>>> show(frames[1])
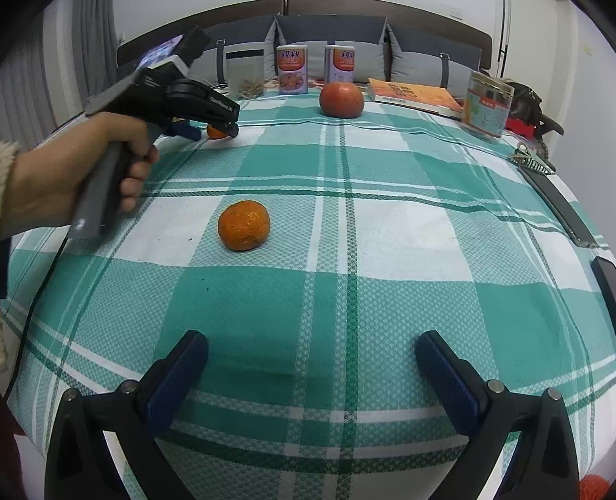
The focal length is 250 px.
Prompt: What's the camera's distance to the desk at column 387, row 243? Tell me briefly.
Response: Roughly 0.150 m from the viewpoint.

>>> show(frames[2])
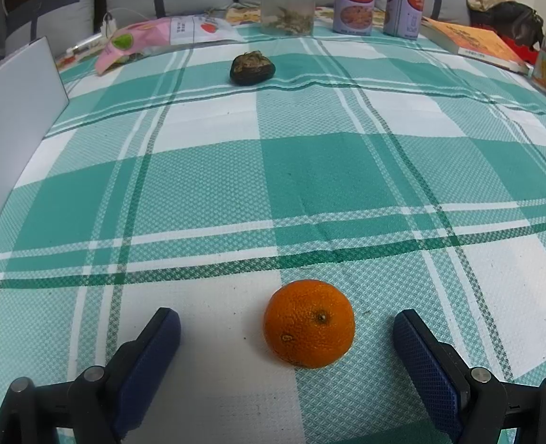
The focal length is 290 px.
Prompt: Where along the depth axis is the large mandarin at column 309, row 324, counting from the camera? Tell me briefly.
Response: I'd estimate 0.092 m.

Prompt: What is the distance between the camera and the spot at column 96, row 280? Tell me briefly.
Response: Roughly 0.128 m from the viewpoint.

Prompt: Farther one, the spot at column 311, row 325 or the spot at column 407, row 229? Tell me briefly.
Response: The spot at column 407, row 229 is farther.

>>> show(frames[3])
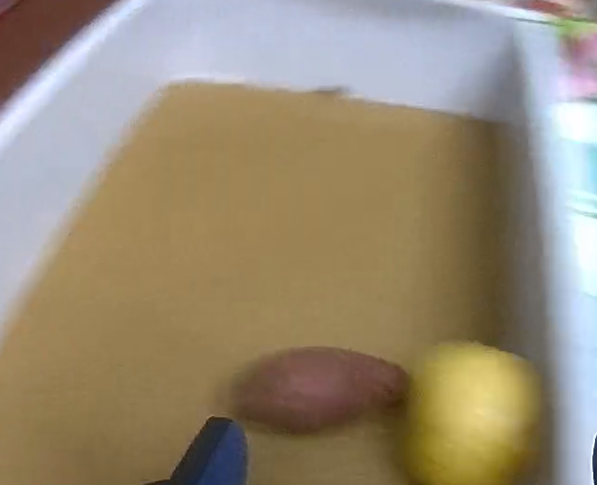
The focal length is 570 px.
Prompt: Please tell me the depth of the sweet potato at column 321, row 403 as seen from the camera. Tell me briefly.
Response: 0.247 m from the camera.

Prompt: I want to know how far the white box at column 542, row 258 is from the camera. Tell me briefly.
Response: Close to 0.243 m.

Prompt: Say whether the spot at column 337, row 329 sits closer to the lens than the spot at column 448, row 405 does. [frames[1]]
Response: no

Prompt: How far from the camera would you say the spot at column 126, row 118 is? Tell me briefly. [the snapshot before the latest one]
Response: Around 0.230 m.

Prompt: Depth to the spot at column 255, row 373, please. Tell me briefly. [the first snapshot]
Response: 0.097 m from the camera.

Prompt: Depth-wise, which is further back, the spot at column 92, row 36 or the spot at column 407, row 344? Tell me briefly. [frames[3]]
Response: I think the spot at column 92, row 36.

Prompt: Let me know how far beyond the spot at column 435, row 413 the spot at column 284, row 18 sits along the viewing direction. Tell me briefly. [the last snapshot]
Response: Close to 0.212 m.

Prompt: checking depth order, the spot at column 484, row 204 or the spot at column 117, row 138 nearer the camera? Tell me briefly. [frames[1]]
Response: The spot at column 117, row 138, I think.

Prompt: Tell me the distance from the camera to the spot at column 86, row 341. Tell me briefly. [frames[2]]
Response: The spot at column 86, row 341 sits about 0.107 m away.

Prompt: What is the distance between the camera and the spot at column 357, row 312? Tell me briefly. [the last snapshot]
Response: It's 0.316 m away.

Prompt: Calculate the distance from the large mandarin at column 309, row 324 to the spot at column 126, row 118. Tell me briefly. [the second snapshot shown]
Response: They're about 0.236 m apart.

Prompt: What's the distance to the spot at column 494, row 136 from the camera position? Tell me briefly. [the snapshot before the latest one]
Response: Looks like 0.203 m.

